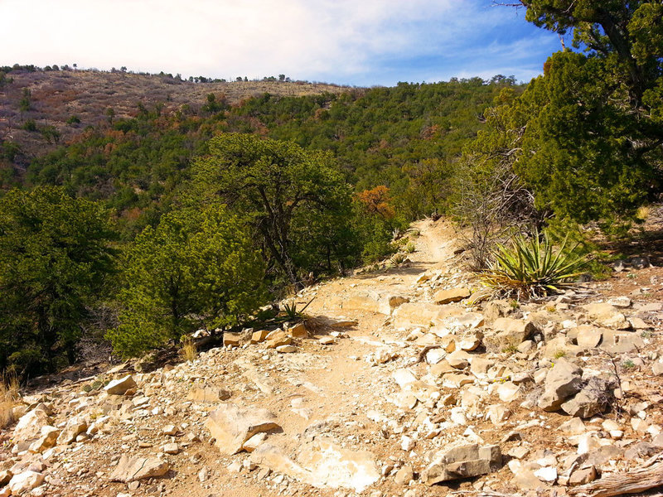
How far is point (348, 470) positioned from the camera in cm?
354

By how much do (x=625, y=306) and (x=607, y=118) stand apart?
3621mm

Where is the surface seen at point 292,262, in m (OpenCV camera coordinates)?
(-1.39, 0.51, 13.81)

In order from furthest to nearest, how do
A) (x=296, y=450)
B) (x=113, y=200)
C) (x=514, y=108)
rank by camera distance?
(x=113, y=200)
(x=514, y=108)
(x=296, y=450)

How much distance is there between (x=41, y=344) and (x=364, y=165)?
40.7 m

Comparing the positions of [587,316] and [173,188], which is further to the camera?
[173,188]

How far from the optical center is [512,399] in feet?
12.4

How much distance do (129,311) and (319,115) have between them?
63.4m

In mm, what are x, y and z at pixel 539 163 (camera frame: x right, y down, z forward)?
(4016, -1637, 7555)

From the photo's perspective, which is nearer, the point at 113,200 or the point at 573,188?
the point at 573,188

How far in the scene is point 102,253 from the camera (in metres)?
12.5

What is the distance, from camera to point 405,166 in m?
38.5

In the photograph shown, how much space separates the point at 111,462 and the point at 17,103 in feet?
303

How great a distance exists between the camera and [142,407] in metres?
5.17

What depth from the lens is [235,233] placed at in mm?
8133

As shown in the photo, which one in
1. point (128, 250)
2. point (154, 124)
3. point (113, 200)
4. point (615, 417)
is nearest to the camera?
point (615, 417)

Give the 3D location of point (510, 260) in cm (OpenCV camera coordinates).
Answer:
(313, 21, 686)

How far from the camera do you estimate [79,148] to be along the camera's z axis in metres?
54.5

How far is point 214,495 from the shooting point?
3.62 meters

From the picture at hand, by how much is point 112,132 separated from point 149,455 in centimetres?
6886

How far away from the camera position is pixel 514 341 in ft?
15.9

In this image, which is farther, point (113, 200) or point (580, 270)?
point (113, 200)

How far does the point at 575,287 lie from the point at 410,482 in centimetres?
459
